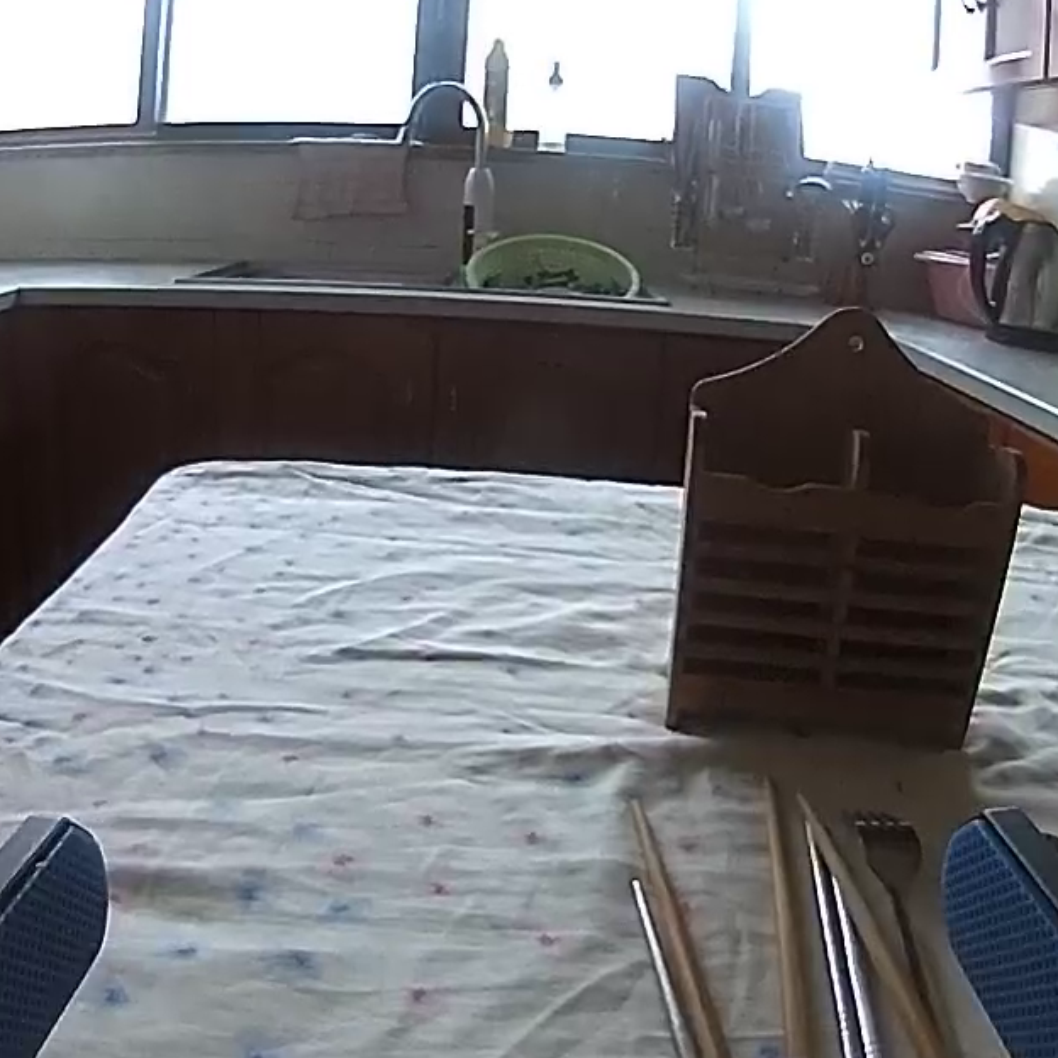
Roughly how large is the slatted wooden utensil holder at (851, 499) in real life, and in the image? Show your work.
True size ≈ 19.3 cm
Opposite edges: (834, 731), (868, 312)
Size in the image = √((868 - 834)² + (731 - 312)²) = 420 px
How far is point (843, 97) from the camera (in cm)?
217.5
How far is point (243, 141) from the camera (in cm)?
205.6
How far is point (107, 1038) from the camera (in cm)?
25.2
